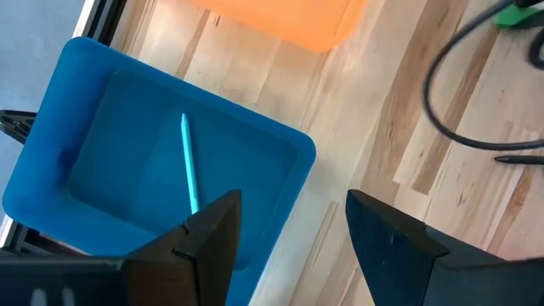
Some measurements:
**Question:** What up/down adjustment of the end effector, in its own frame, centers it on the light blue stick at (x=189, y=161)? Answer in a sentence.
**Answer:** In the end effector's frame, the vertical correction needed to align with the light blue stick at (x=189, y=161) is 5.8 cm down.

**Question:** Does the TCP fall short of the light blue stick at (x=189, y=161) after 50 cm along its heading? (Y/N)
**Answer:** N

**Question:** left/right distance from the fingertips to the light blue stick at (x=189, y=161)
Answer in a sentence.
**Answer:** The side-to-side move that centers the gripper on the light blue stick at (x=189, y=161) is 10.7 cm left.

